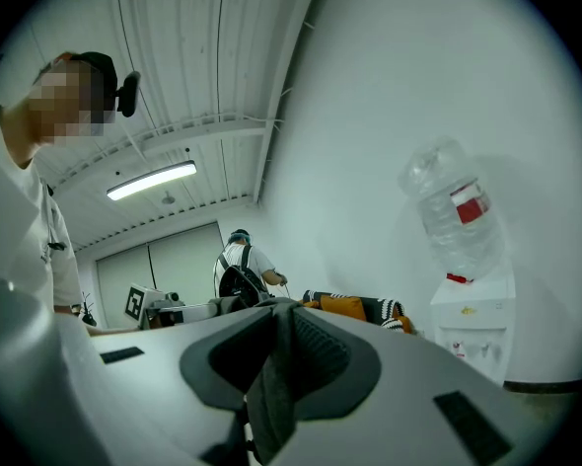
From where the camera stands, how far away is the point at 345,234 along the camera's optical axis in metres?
1.219

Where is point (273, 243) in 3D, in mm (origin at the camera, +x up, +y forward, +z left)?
(-223, 3164, 371)

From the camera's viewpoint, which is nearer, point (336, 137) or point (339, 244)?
point (336, 137)

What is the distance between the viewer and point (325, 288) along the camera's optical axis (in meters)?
1.734

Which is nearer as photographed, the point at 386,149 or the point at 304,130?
the point at 386,149

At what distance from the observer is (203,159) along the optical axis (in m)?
1.861

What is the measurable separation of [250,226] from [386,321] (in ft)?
9.746

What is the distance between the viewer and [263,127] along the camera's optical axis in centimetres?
160.2

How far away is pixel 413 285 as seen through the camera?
0.740 meters

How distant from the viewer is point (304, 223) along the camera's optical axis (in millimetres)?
1803

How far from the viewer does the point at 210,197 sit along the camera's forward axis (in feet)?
9.425

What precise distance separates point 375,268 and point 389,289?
186mm

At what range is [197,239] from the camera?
2983 mm

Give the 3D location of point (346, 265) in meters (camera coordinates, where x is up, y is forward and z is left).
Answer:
(-0.291, 1.299, -0.510)

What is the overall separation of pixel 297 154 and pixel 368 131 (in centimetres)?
91.7

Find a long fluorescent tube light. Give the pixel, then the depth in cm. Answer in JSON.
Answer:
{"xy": [152, 181], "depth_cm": 127.0}

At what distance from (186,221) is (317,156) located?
300.6cm

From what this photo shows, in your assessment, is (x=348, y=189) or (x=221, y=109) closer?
(x=348, y=189)
